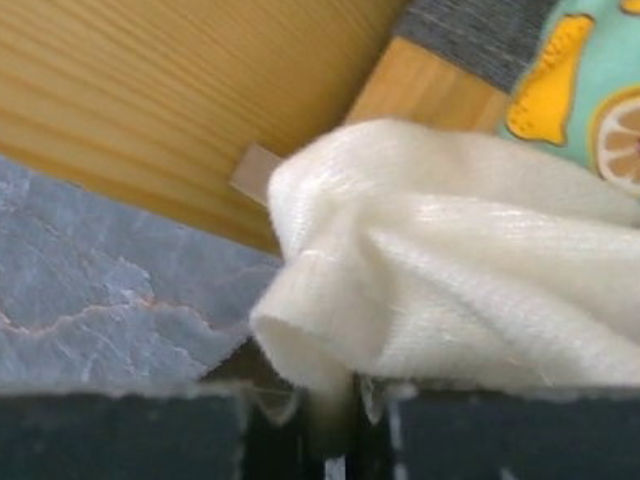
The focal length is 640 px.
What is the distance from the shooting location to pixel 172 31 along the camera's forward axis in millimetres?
97

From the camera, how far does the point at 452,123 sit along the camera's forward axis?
4.98 inches

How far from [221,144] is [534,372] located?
2.68 inches

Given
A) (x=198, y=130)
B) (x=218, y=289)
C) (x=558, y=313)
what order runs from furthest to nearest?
(x=218, y=289), (x=198, y=130), (x=558, y=313)

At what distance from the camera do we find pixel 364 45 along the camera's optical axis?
5.24 inches

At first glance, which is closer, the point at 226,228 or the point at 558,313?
the point at 558,313

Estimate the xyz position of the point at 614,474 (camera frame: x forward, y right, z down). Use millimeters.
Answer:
(32, 15, 12)

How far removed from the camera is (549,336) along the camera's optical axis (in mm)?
75

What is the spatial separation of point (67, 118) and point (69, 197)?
212 mm

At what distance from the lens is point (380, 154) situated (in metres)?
0.089

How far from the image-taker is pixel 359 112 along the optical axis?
0.450 feet

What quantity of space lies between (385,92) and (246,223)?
0.134ft

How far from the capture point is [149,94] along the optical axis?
0.100 meters

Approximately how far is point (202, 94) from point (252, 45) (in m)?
0.013

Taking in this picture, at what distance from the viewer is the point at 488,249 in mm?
83

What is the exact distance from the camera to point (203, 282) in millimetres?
246

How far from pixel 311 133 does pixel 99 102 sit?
0.165ft

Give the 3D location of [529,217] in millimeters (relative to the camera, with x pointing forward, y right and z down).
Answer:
(83, 28, -3)

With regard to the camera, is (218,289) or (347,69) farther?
(218,289)

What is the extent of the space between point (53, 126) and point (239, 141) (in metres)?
0.037

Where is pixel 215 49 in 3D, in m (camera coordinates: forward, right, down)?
(0.105, -0.017, -0.032)

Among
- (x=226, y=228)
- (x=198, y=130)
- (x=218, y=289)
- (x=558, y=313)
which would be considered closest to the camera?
(x=558, y=313)

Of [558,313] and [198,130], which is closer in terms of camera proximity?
[558,313]
